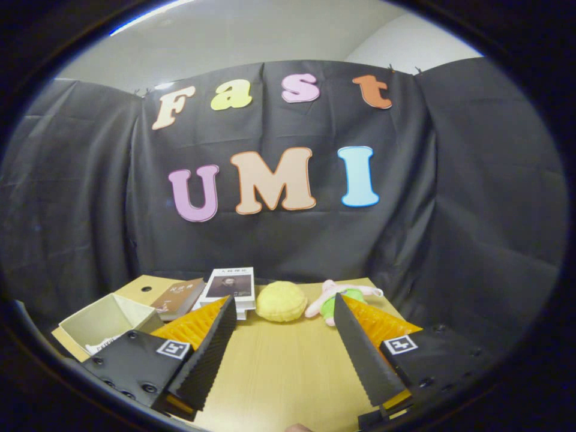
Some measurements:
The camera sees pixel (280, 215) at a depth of 893 mm.
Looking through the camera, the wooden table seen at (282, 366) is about 333 mm away.
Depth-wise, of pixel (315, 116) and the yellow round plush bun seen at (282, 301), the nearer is the yellow round plush bun seen at (282, 301).
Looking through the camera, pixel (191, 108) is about 844 mm away.
